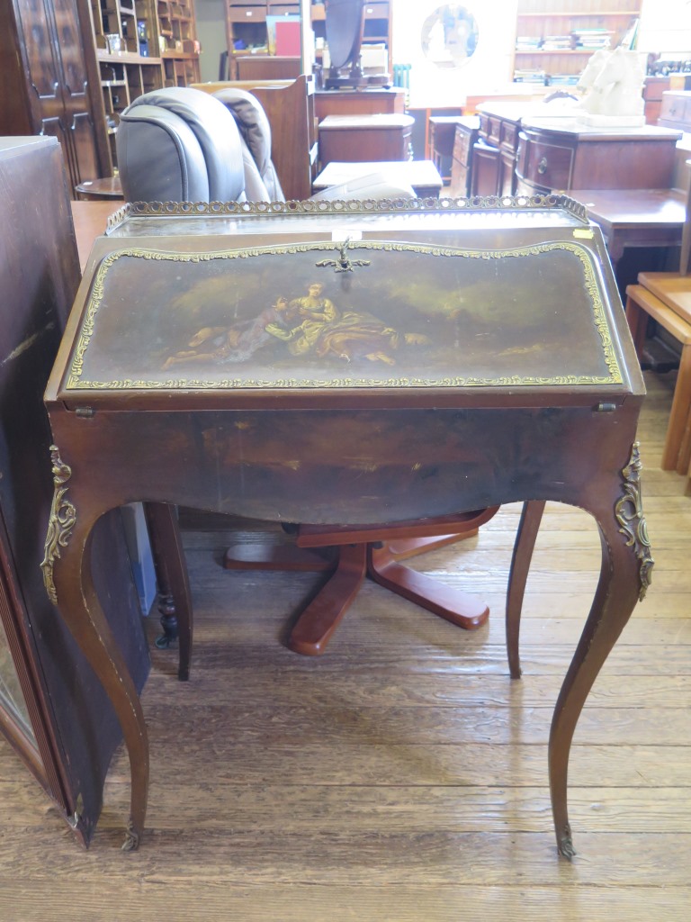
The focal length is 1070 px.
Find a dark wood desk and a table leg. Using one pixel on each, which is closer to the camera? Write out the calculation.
Dark wood desk: pixel (351, 399), depth: about 128.3 cm
Table leg: pixel (601, 627), depth: about 141.3 cm
Depths: 128.3 < 141.3
Answer: dark wood desk
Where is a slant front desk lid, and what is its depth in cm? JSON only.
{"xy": [350, 302], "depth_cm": 134.4}
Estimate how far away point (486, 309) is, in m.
1.335
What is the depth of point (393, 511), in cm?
136.3
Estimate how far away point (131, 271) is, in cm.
138.3
